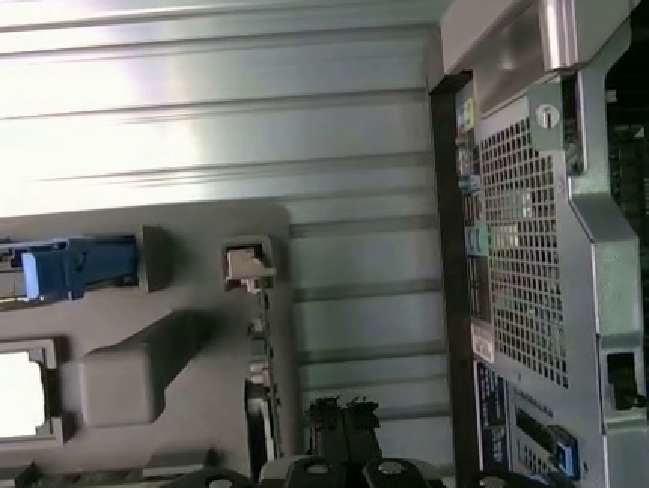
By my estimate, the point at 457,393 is 35.9 centimetres from the camera.
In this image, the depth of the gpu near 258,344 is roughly 29.3 centimetres.
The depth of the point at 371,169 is 36.9 centimetres.
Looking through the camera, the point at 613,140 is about 35.7 centimetres away.
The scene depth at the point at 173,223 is 36.4 centimetres.
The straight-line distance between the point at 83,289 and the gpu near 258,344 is 8.9 centimetres.
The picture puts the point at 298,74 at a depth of 36.7 centimetres.
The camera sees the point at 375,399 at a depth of 37.3 centimetres.
